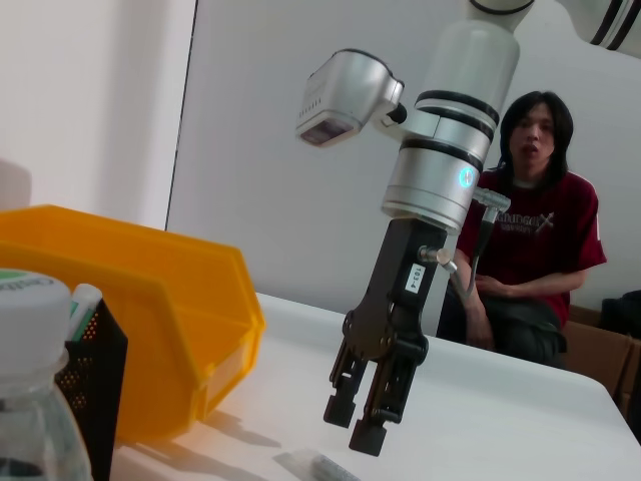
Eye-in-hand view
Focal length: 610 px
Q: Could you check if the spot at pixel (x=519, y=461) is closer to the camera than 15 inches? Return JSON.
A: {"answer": false}
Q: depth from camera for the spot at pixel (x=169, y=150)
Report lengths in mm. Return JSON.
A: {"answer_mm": 844}
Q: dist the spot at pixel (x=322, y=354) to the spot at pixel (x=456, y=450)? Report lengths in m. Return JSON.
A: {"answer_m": 0.192}
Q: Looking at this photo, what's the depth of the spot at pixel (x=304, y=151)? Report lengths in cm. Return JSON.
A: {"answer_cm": 83.0}
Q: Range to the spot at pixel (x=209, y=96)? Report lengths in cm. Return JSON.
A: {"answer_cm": 84.2}
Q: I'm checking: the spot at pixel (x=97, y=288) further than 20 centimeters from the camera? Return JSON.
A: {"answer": true}
